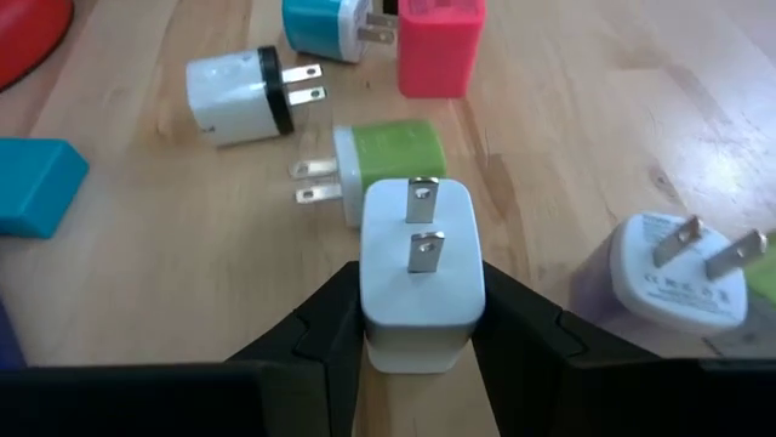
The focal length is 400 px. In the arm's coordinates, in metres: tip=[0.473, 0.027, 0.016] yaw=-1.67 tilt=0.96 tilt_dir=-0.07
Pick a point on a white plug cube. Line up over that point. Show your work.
White plug cube: pixel (422, 273)
Spot straight below the gripper: (425, 283)
Offset right in the image ≈ -0.001 m
Offset up in the image ≈ -0.007 m, after correcting for the viewing angle (in raw pixels, the point is above the landing spot)
Image right, in the arm's axes = (cos(yaw), sin(yaw)) = (cos(-1.67), sin(-1.67)) = (-0.099, -0.995)
Image up, in the arm's axes = (-sin(yaw), cos(yaw)) = (0.995, -0.099)
Move = offset right · image right + offset up · image up = -0.001 · (-0.099, -0.995) + (-0.007) · (0.995, -0.099) = (-0.007, 0.002) m
New position = tip + move = (0.473, 0.027) + (-0.007, 0.002) = (0.466, 0.029) m
Length of the move = √((-0.007)² + 0.002²) = 0.007 m
Lined up to begin with (within 0.02 m)? 0.007 < 0.02, so yes
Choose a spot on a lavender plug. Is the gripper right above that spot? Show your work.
Lavender plug: pixel (673, 273)
Spot straight below the gripper: (425, 283)
Offset right in the image ≈ 0.062 m
Offset up in the image ≈ -0.003 m
Image right, in the arm's axes = (cos(yaw), sin(yaw)) = (cos(-1.67), sin(-1.67)) = (-0.099, -0.995)
Image up, in the arm's axes = (-sin(yaw), cos(yaw)) = (0.995, -0.099)
Move = offset right · image right + offset up · image up = 0.062 · (-0.099, -0.995) + (-0.003) · (0.995, -0.099) = (-0.009, -0.061) m
New position = tip + move = (0.473, 0.027) + (-0.009, -0.061) = (0.464, -0.034) m
Length of the move = √((-0.009)² + (-0.061)²) = 0.062 m
Lined up (within 0.02 m)? 0.062 ≥ 0.02, so no
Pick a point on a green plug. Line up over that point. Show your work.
Green plug: pixel (388, 154)
Spot straight below the gripper: (425, 283)
Offset right in the image ≈ -0.009 m
Offset up in the image ≈ 0.040 m
Image right, in the arm's axes = (cos(yaw), sin(yaw)) = (cos(-1.67), sin(-1.67)) = (-0.099, -0.995)
Image up, in the arm's axes = (-sin(yaw), cos(yaw)) = (0.995, -0.099)
Move = offset right · image right + offset up · image up = -0.009 · (-0.099, -0.995) + 0.040 · (0.995, -0.099) = (0.041, 0.005) m
New position = tip + move = (0.473, 0.027) + (0.041, 0.005) = (0.514, 0.032) m
Length of the move = √(0.041² + 0.005²) = 0.041 m
Lined up to begin with (within 0.02 m)? 0.041 ≥ 0.02, so no
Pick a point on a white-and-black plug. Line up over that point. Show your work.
White-and-black plug: pixel (239, 95)
Spot straight below the gripper: (425, 283)
Offset right in the image ≈ -0.064 m
Offset up in the image ≈ 0.072 m
Image right, in the arm's axes = (cos(yaw), sin(yaw)) = (cos(-1.67), sin(-1.67)) = (-0.099, -0.995)
Image up, in the arm's axes = (-sin(yaw), cos(yaw)) = (0.995, -0.099)
Move = offset right · image right + offset up · image up = -0.064 · (-0.099, -0.995) + 0.072 · (0.995, -0.099) = (0.078, 0.057) m
New position = tip + move = (0.473, 0.027) + (0.078, 0.057) = (0.551, 0.084) m
Length of the move = √(0.078² + 0.057²) = 0.097 m
Lined up to begin with (within 0.02 m)? 0.097 ≥ 0.02, so no
